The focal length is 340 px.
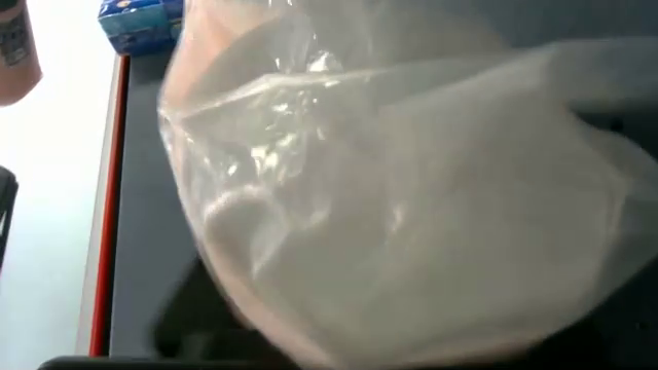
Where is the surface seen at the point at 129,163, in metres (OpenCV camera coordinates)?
(-0.186, -0.019, 0.316)

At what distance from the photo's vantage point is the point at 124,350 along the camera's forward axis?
22.0cm

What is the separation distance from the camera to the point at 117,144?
335mm

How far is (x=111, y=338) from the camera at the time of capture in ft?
0.735

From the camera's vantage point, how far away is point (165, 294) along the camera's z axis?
0.241 metres

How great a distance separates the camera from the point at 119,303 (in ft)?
0.779

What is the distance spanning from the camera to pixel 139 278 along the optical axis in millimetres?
248

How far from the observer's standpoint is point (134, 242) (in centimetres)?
26.7

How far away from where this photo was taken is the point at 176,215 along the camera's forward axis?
0.919ft

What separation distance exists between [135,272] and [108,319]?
3.4 centimetres

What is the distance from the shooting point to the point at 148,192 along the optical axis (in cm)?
29.5

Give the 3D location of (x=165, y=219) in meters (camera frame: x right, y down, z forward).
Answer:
(-0.134, 0.028, 0.278)

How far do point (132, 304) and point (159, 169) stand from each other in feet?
0.406

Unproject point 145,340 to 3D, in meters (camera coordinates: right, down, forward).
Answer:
(-0.120, 0.102, 0.222)
